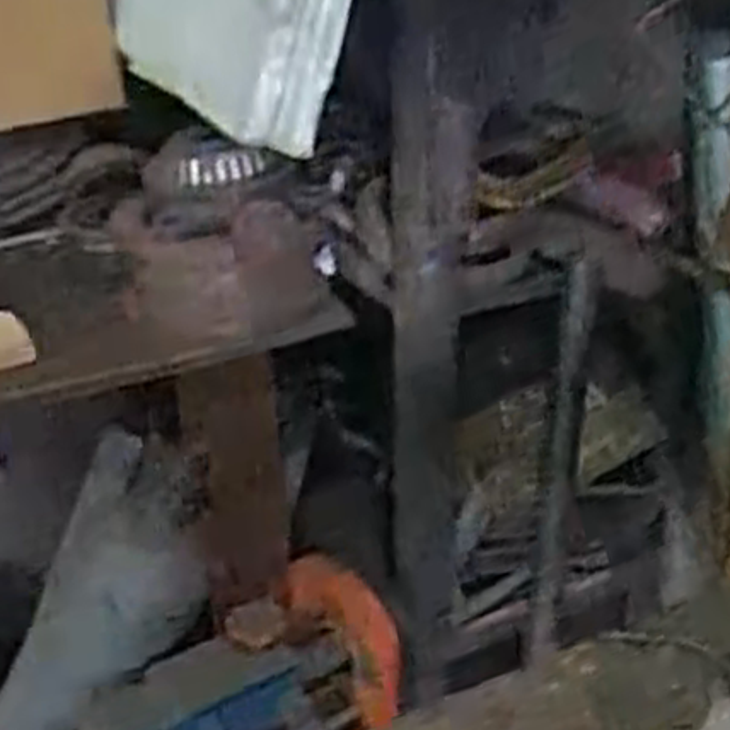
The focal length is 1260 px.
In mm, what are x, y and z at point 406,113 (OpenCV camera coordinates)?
(43, -255, 1296)

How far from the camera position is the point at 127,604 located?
4.707 feet

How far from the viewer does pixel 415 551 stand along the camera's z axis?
1.53 m

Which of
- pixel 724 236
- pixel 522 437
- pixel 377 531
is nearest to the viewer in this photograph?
pixel 724 236

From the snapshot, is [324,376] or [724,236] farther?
[324,376]

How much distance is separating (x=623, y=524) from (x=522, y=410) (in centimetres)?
19.0

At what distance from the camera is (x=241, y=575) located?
1.43m

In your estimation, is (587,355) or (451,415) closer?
(587,355)

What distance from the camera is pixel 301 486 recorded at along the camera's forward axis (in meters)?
1.73

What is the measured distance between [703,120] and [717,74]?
4.9 cm

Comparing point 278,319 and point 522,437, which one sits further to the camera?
point 522,437

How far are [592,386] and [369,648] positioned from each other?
1.324 feet

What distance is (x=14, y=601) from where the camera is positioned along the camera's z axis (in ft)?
6.69

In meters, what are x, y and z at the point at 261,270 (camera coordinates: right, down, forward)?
(-0.110, -0.101, 1.372)

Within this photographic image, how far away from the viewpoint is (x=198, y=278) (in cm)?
129.2

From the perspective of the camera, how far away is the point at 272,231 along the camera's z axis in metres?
1.34

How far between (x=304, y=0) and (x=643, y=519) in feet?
2.50

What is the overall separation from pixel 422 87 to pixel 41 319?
0.46 metres

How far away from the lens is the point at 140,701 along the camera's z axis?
134.1cm

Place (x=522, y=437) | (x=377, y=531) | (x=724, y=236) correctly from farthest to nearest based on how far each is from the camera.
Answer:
(x=377, y=531)
(x=522, y=437)
(x=724, y=236)

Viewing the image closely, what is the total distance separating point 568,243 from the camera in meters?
1.35

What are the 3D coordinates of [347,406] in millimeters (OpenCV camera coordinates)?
(-23, 56, 1683)

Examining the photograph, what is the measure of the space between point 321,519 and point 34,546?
1.675ft
